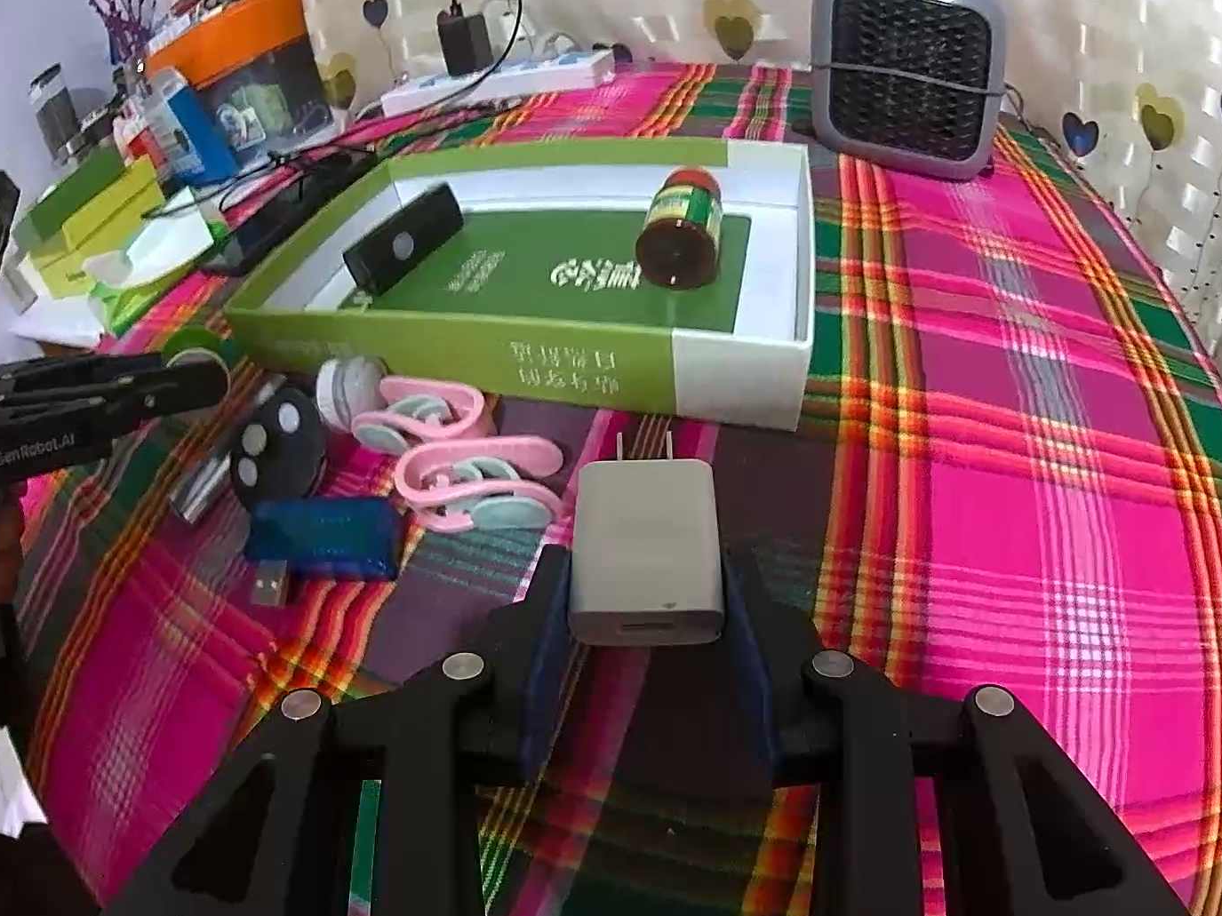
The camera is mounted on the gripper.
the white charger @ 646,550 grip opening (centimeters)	3
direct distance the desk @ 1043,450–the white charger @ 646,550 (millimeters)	139
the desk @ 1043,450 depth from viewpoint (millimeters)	147
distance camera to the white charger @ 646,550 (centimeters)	11
